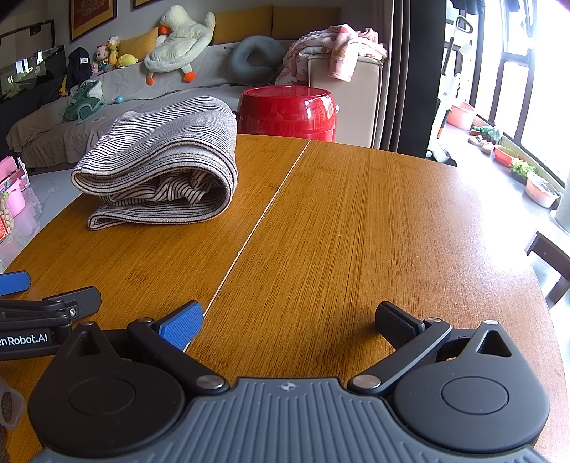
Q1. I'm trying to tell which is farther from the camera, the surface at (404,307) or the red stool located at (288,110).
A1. red stool located at (288,110)

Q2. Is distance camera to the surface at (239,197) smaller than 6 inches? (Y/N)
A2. N

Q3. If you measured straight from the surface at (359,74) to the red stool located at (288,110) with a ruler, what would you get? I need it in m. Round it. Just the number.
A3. 0.35

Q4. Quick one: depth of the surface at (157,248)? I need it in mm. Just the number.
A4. 196

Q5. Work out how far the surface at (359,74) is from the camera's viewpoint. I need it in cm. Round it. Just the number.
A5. 68

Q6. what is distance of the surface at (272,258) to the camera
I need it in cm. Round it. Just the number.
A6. 19

